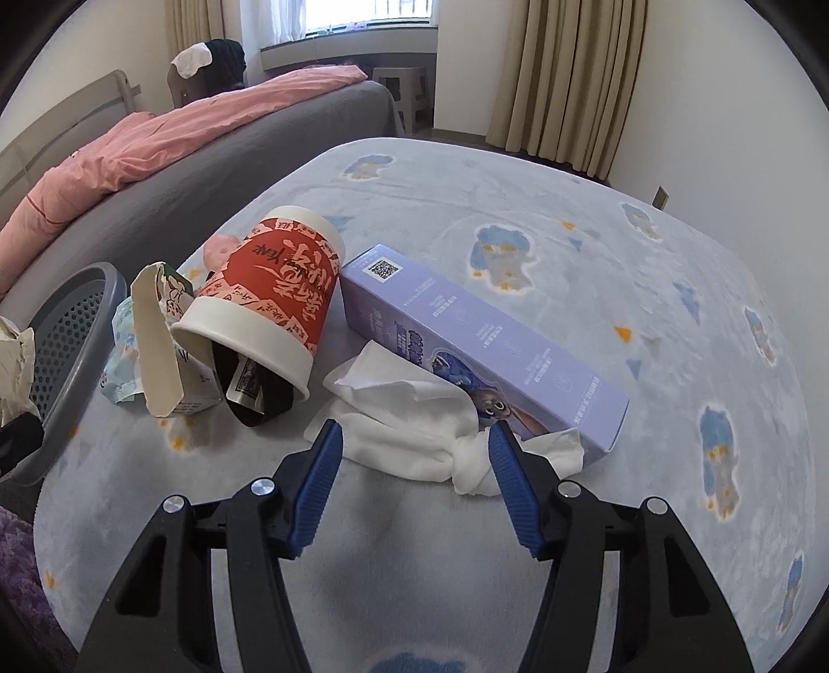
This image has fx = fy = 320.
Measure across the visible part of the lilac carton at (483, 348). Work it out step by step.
Actual span ≈ 3.8 cm
Opposite edges: (459, 386), (505, 314)
Span in the image = √((505 − 459)² + (386 − 314)²) = 85 px
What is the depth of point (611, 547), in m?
0.061
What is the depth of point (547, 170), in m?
0.357
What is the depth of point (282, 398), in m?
0.140
